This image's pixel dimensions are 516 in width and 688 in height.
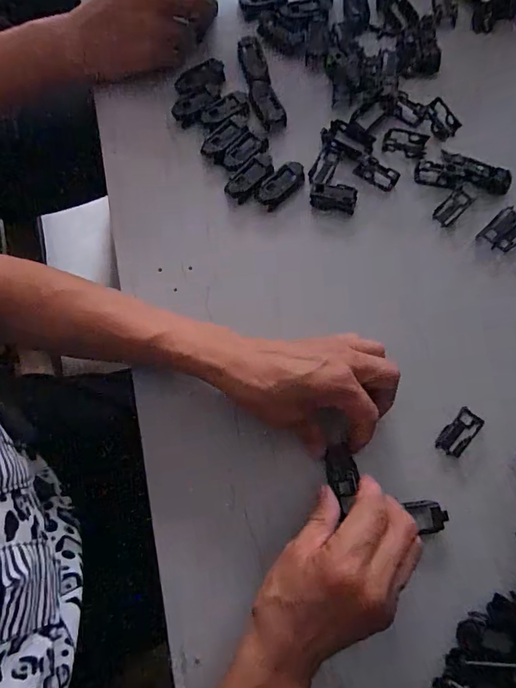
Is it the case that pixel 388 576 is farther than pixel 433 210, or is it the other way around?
pixel 433 210

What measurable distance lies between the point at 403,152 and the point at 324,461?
295 mm

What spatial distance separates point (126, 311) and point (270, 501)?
0.615 feet

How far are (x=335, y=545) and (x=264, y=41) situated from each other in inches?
18.09

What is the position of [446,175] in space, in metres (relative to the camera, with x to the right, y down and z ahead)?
(0.173, -0.154, 0.395)

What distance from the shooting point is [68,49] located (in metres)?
0.393

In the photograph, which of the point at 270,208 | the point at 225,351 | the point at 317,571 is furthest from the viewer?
the point at 270,208

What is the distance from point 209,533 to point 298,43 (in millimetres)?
469

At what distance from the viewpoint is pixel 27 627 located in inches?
8.46

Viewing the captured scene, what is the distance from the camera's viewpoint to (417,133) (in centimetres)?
40.7

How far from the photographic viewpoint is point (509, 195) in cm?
38.7

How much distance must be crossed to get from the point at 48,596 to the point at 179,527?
13.0 centimetres

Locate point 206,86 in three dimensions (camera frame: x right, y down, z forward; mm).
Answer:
(-49, -246, 411)

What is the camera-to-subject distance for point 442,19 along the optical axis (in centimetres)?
43.7

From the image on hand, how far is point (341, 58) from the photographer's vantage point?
0.416 metres

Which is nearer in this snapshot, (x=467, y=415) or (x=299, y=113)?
(x=467, y=415)

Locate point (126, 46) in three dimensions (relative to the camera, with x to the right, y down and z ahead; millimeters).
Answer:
(-122, -276, 398)

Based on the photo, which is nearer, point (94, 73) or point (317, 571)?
point (317, 571)

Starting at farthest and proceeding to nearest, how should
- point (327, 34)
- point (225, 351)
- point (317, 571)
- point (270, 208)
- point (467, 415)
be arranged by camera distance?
point (327, 34)
point (270, 208)
point (467, 415)
point (225, 351)
point (317, 571)

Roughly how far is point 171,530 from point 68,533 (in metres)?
0.079

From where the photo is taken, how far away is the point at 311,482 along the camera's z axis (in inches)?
13.37

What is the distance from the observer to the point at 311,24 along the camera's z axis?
43.0cm

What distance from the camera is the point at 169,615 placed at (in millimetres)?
333
